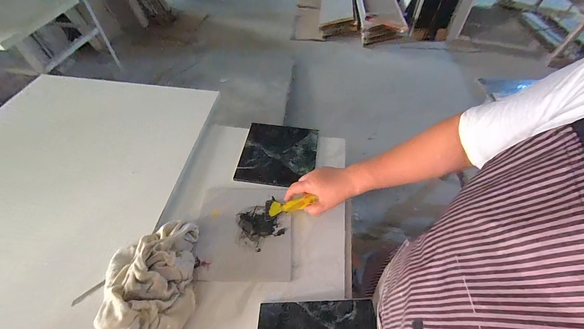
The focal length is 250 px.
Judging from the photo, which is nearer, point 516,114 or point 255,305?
point 516,114

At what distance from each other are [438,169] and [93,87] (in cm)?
91.2

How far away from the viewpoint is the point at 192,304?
43.5 cm

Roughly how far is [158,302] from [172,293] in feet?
0.08

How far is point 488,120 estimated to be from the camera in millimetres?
330

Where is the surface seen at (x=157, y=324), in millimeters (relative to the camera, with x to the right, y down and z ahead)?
(-215, 257, 396)

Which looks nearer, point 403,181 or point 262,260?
point 403,181

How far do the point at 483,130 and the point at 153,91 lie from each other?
820mm

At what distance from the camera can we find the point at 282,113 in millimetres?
2546

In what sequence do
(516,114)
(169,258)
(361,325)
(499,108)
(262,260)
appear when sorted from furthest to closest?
1. (262,260)
2. (169,258)
3. (361,325)
4. (499,108)
5. (516,114)

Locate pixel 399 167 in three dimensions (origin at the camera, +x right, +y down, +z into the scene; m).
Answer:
(0.190, 0.006, 0.437)

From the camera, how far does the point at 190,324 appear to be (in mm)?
424

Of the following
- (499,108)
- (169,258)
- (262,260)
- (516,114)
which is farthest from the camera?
(262,260)

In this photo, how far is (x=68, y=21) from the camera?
2022 millimetres

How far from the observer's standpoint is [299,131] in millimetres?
675

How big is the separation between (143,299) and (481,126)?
0.56 m

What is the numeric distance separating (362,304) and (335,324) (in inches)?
2.14

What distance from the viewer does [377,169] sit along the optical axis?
1.473 ft

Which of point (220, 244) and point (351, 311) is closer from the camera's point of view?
point (351, 311)

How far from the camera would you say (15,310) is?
632 mm

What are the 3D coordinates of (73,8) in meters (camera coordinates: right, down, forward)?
(-1.761, -1.252, 1.990)

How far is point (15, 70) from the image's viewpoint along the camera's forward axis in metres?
1.73

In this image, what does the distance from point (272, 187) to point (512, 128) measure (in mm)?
435
